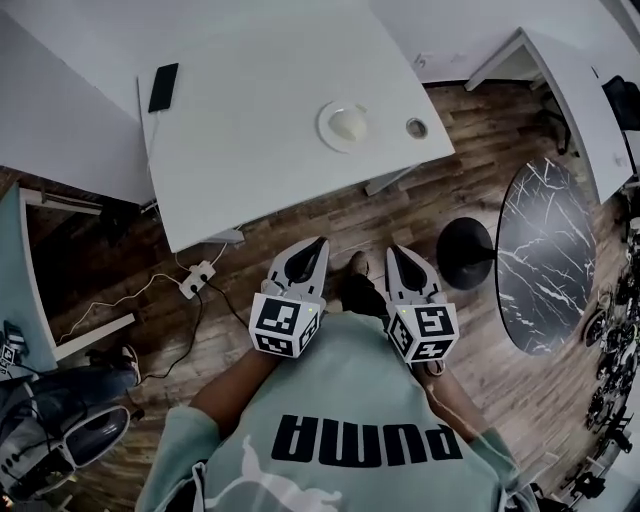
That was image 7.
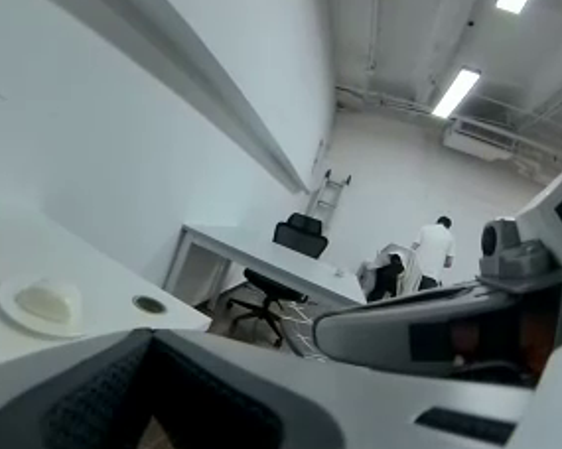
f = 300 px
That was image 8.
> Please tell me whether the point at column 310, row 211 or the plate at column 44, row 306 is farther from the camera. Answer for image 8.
point at column 310, row 211
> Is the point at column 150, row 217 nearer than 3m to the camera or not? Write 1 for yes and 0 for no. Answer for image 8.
1
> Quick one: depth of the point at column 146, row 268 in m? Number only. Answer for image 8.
1.37
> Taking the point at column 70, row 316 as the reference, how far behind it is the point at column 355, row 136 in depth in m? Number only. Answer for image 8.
4.82
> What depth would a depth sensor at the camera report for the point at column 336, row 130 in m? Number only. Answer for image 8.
5.17
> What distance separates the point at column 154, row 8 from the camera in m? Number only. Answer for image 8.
0.70
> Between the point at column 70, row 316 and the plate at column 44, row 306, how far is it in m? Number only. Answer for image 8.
0.04
